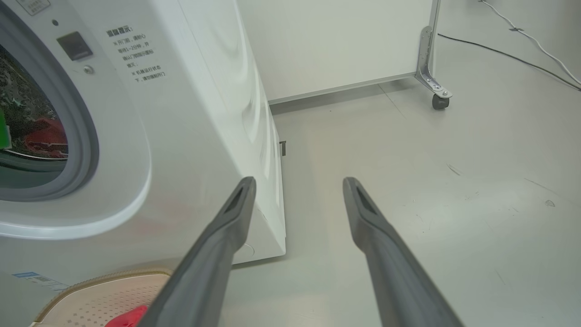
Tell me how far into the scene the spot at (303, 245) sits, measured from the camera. 49.1 centimetres
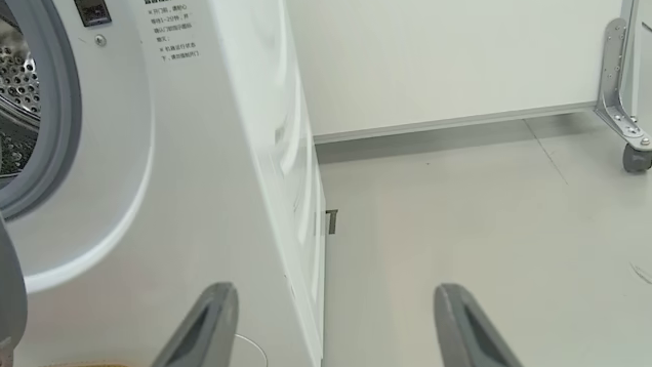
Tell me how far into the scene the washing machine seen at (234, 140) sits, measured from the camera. 40.6 centimetres
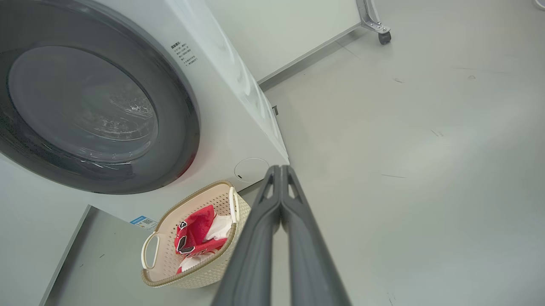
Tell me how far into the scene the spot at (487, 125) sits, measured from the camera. 45.5 centimetres
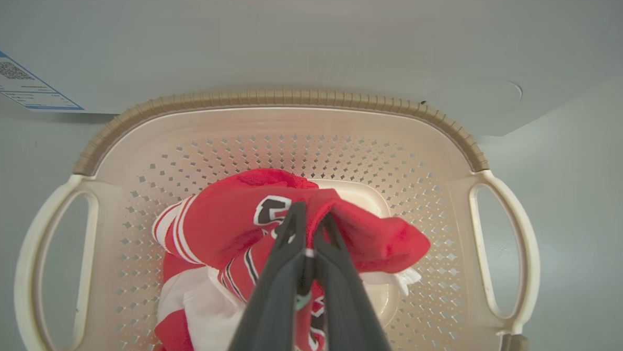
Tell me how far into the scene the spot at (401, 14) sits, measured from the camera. 15.1 centimetres
